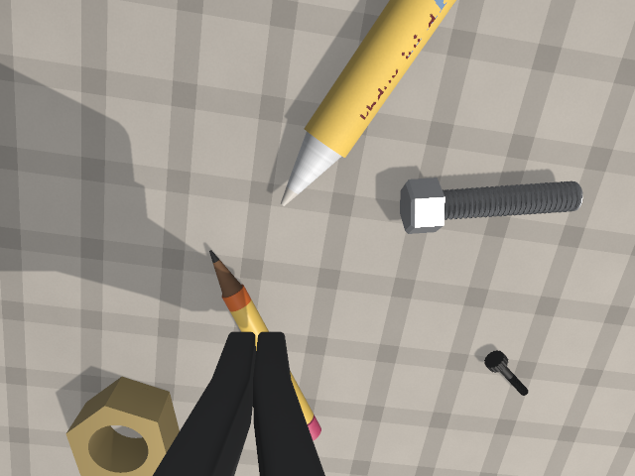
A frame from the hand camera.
> Does the bolt at (437,203) lie on the left-hand or right-hand side of the gripper?
Right, no doubt.
> Sideways adjustment for the marker at (364,86)?
Probably 3.7 cm to the right.
> Left or right: which way must the jaws travel to line up with the point at (320,432)?
Right for the point at (320,432).
> Fingertips: closer than 4.5 cm to the nut?
no
> Robot, how far forward along the tool axis is the bolt at (499,364) from your fingertips?
I'd say 2.6 cm.
> Vertically, in the tool's frame, how far is it from the tool tip's line to the bolt at (499,364)?
Roughly 2.3 cm down.
